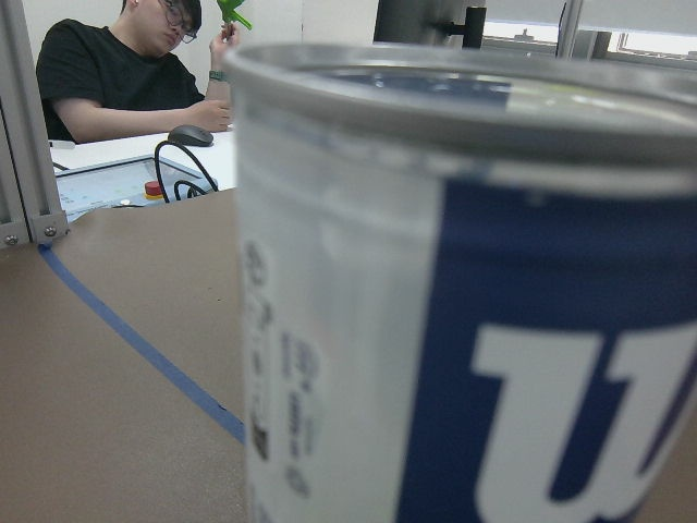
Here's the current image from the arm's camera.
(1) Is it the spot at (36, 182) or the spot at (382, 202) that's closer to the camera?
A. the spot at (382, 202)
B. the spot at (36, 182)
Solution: A
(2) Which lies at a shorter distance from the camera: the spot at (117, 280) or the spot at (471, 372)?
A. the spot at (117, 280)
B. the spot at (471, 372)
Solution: B
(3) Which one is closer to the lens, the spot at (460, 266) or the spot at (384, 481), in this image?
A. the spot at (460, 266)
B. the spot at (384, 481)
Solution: A
